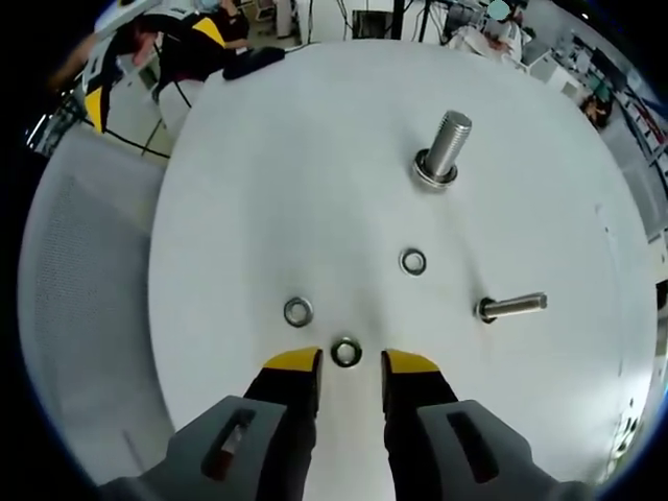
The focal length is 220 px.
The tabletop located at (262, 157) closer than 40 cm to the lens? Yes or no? Yes
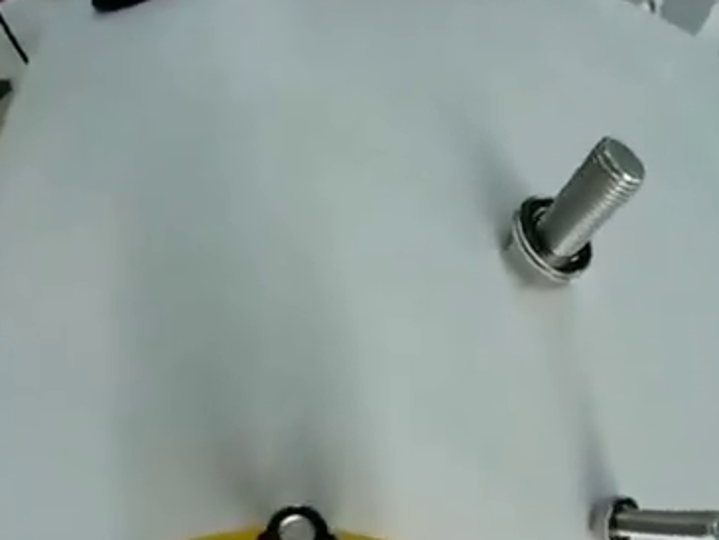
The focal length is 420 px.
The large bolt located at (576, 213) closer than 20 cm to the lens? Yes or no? Yes
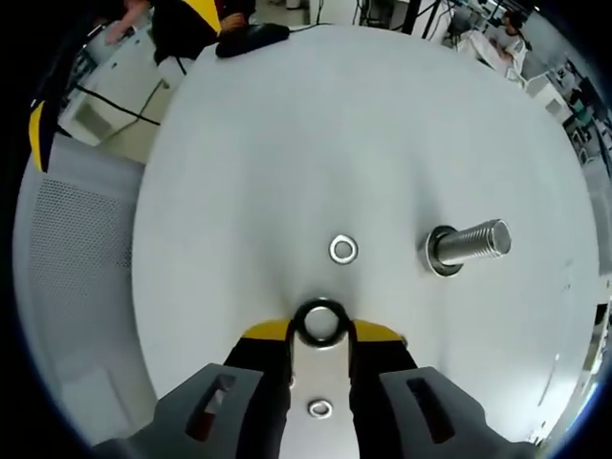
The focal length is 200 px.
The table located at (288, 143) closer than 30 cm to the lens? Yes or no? Yes
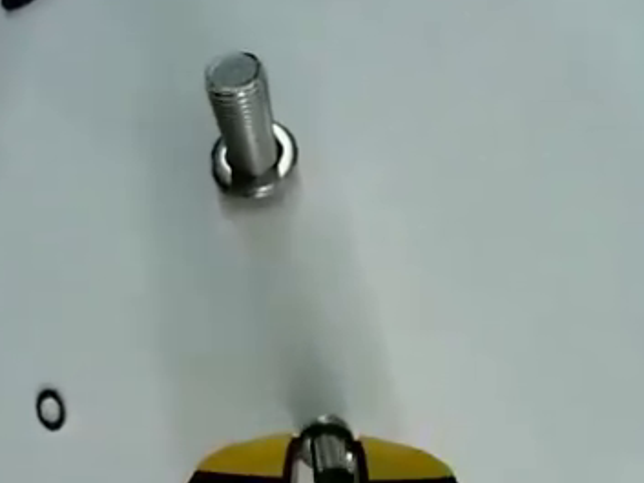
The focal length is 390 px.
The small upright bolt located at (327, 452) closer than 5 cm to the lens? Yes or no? No
